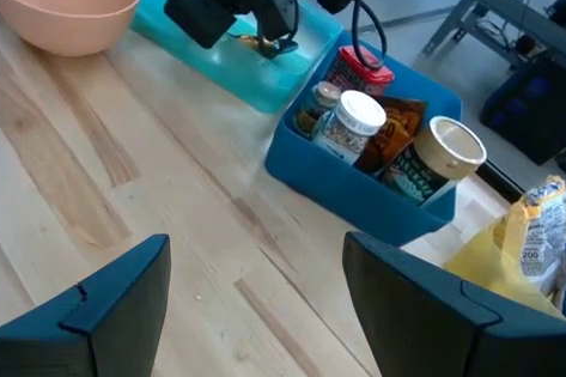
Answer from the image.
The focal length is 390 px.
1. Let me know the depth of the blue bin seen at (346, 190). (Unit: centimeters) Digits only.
37.6
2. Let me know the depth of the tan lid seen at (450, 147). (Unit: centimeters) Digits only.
35.5
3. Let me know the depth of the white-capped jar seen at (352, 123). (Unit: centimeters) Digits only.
33.4
